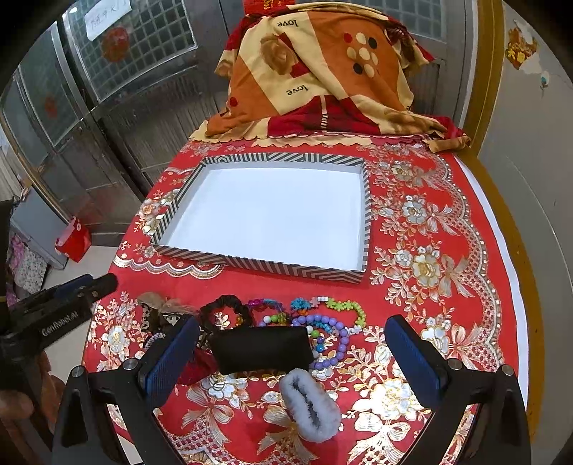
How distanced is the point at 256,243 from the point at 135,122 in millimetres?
1010

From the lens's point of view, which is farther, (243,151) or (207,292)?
(243,151)

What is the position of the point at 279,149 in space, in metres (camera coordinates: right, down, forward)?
(-0.022, -0.234, 0.458)

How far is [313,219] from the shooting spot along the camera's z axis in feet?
1.103

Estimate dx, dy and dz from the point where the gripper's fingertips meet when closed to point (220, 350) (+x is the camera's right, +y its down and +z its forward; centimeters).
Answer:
(-7.3, 6.5, 7.9)

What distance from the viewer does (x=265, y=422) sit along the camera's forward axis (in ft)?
0.649

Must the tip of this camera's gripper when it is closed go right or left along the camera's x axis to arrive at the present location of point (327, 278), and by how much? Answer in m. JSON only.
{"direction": "right", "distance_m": 0.047}

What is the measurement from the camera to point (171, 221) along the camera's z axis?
356 millimetres

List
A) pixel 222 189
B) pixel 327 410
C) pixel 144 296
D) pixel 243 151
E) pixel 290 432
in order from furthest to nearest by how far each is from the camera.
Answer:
pixel 243 151 > pixel 222 189 > pixel 144 296 > pixel 290 432 > pixel 327 410

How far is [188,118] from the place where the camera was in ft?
2.424

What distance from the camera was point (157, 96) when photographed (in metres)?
0.627

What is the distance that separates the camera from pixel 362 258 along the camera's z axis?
270 millimetres

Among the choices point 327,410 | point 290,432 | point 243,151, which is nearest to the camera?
point 327,410

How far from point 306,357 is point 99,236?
8.017ft

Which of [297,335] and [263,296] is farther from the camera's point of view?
[263,296]

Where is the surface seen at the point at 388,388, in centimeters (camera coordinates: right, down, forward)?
(11.4, 15.4, 20.0)

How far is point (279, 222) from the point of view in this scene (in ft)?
1.117

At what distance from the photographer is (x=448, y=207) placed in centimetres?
31.9

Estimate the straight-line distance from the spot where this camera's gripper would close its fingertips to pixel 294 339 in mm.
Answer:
88

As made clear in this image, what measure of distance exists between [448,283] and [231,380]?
1.033 feet

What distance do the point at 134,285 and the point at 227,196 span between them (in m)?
0.239

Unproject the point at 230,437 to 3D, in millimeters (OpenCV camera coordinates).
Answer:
(-69, 218, 188)

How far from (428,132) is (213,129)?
1.939 feet

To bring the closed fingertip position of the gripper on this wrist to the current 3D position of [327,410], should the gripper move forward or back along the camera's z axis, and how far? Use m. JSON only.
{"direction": "forward", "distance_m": 0.037}

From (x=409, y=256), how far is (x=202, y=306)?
29.1cm

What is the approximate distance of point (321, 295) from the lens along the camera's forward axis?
0.273 m

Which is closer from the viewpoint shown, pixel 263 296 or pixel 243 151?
pixel 263 296
